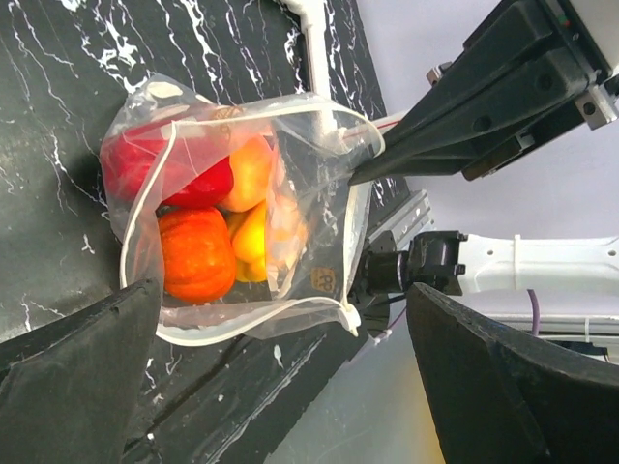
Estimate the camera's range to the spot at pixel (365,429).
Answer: About 59.7 cm
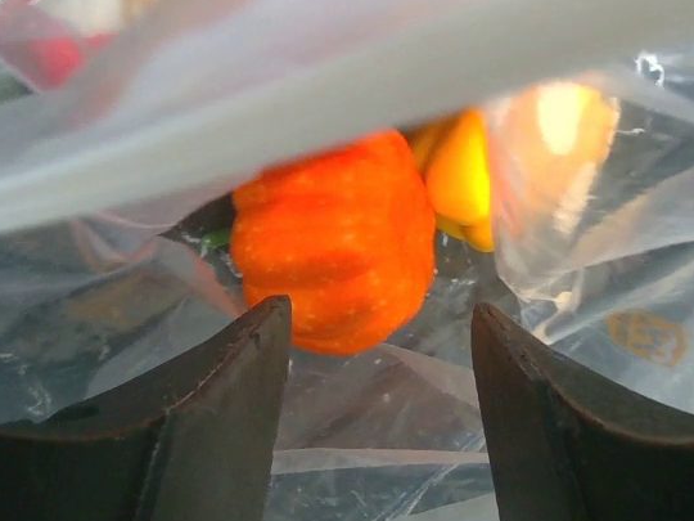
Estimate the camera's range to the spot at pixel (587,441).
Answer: About 6.3 cm
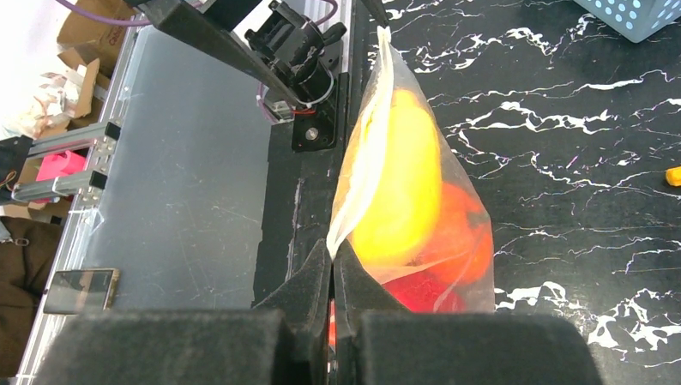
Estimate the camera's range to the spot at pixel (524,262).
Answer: About 38.1 cm
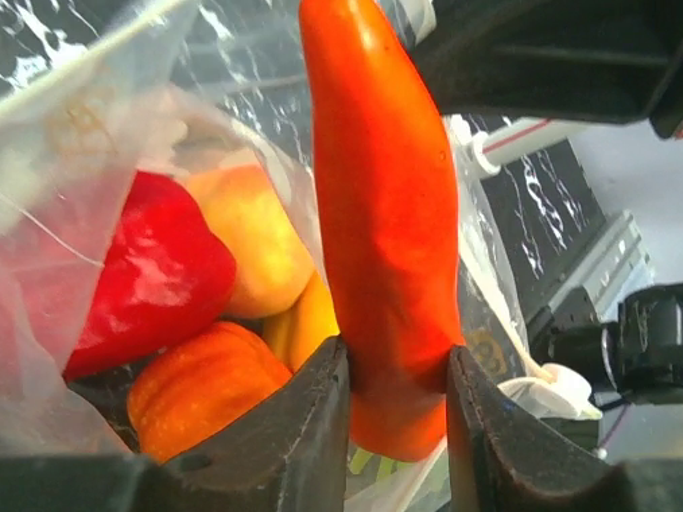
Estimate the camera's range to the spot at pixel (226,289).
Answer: About 24.7 cm
